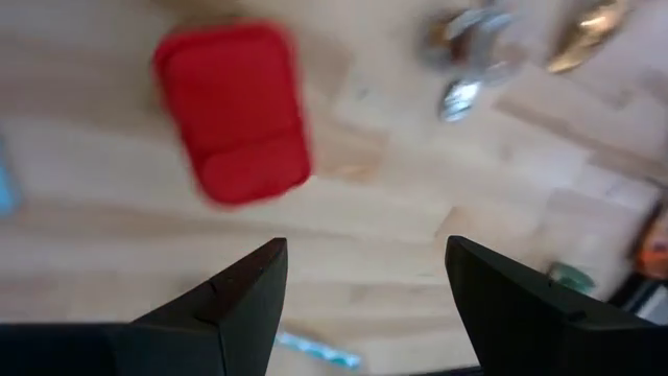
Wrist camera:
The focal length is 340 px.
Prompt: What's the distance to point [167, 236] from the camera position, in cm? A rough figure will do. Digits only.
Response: 22

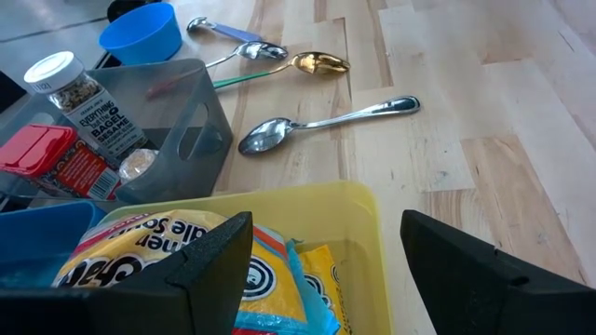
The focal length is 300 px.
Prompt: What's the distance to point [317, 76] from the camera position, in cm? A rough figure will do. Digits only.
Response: 34

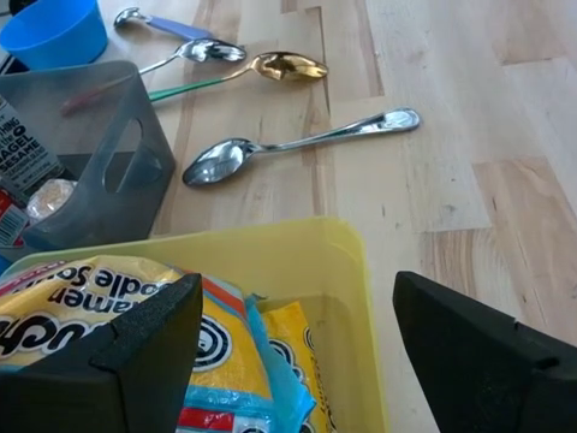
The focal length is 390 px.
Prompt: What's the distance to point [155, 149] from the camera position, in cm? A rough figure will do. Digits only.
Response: 28

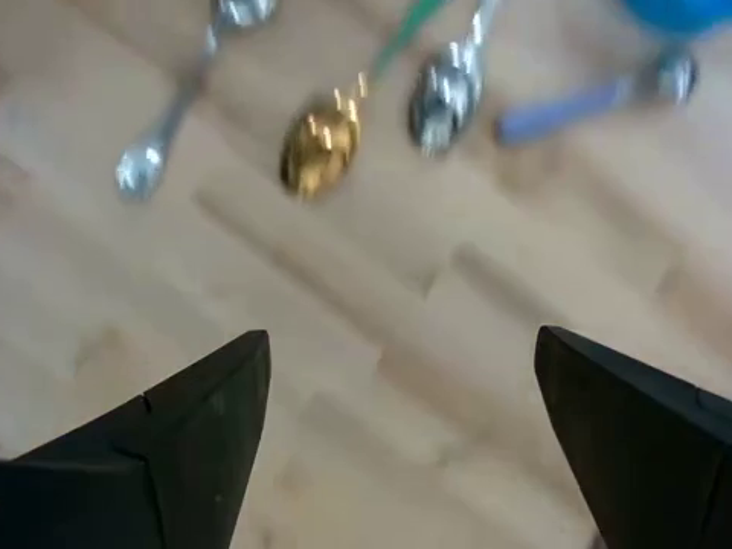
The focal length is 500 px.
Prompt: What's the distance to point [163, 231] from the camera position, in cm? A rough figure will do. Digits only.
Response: 32

